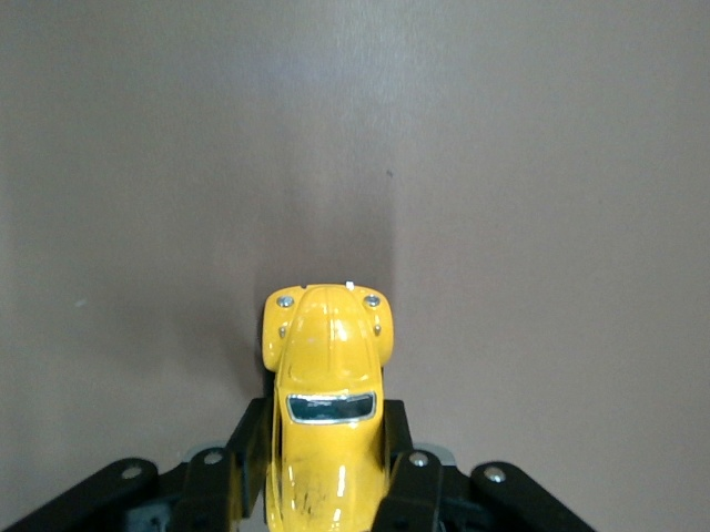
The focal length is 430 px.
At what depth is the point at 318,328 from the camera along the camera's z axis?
14.2cm

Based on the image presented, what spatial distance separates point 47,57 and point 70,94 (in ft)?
0.044

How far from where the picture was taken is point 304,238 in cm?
16.4

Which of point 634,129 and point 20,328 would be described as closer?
point 20,328

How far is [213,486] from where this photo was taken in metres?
0.104

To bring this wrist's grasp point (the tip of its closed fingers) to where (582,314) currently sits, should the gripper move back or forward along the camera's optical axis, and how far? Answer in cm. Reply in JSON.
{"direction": "forward", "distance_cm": 2.4}

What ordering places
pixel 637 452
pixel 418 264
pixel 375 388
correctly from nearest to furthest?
1. pixel 375 388
2. pixel 418 264
3. pixel 637 452

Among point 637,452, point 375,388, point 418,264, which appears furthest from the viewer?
point 637,452

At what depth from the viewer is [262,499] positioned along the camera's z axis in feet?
0.565

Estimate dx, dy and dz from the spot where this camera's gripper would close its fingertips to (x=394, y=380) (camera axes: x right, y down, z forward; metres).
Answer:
(0.026, -0.013, 0.013)

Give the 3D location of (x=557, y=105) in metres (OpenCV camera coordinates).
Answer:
(0.082, -0.067, 0.175)

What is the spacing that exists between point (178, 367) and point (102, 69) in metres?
0.109

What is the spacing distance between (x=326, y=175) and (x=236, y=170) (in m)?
0.033

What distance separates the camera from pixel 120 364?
158 millimetres

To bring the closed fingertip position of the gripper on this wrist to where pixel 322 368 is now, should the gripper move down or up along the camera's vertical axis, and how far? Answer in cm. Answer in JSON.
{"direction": "up", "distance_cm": 2.7}

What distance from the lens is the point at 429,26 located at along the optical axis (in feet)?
0.535

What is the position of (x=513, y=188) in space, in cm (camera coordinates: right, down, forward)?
(6.4, -3.2, 17.6)

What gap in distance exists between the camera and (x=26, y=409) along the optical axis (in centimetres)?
15.5

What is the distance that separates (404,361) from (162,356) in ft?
0.309

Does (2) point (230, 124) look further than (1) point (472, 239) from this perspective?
No

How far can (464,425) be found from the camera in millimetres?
184

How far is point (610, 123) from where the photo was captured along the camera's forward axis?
180 mm

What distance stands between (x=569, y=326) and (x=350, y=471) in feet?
0.378

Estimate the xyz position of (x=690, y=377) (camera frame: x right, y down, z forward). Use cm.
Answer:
(15.8, 5.2, 20.1)

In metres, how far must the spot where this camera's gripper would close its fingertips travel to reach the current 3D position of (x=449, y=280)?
0.074

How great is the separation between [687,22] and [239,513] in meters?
0.251
